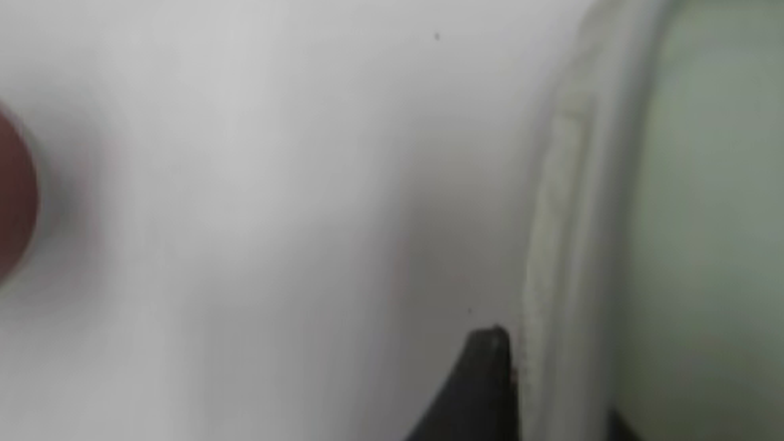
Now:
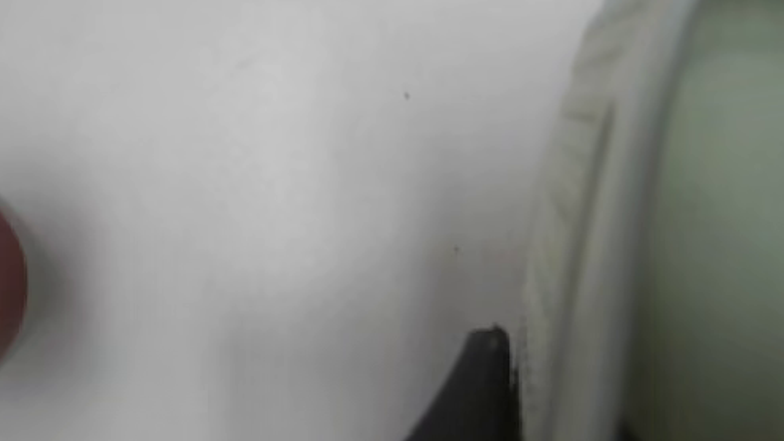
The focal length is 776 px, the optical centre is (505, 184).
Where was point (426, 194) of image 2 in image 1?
[456, 149]
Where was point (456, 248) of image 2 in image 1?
[483, 206]
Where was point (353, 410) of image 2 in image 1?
[369, 360]
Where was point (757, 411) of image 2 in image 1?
[772, 387]
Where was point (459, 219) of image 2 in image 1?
[488, 178]
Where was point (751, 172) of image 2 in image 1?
out of view
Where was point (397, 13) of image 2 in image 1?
out of view
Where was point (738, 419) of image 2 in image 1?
[753, 393]
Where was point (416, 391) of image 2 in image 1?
[434, 346]
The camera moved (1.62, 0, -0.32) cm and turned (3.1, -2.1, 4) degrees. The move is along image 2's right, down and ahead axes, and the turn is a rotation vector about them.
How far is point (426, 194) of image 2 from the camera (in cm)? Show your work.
Same point in image 1: (456, 149)
Lens distortion: small
Corrected for the turn = (456, 149) rotated by (-3.1, 2.1, -4) degrees = (484, 194)
Shift in x = 484 - 426 = 58 px
Pixels from centre = 484 - 505 = -21 px
Depth = (focal length × move right - pixels from centre × move ahead) / shift = (776 × 1.62 - (-21) × (-0.32)) / 58 = (1257.12 - 6.72) / 58 = 1250.4 / 58 = 21.6 cm
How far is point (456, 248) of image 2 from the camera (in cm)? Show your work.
Same point in image 1: (483, 206)
Lens distortion: small
Corrected for the turn = (483, 206) rotated by (-3.1, 2.1, -4) degrees = (514, 249)
Shift in x = 514 - 456 = 58 px
Pixels from centre = 514 - 505 = 9 px
Depth = (focal length × move right - pixels from centre × move ahead) / shift = (776 × 1.62 - 9 × (-0.32)) / 58 = (1257.12 - (-2.88)) / 58 = 1260 / 58 = 21.7 cm
